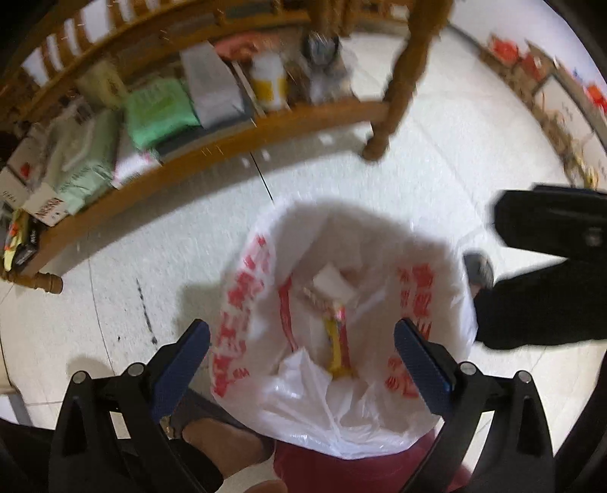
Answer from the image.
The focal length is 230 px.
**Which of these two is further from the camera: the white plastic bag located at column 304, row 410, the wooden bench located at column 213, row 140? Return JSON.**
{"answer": "wooden bench"}

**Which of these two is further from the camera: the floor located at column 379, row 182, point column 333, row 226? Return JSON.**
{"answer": "floor located at column 379, row 182"}

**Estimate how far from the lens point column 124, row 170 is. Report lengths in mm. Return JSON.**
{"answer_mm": 255}

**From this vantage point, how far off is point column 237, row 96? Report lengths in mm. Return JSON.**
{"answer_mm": 258}

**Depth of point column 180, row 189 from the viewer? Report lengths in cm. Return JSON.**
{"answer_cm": 46.2}

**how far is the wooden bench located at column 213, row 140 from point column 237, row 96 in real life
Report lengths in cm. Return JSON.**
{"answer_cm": 7.3}

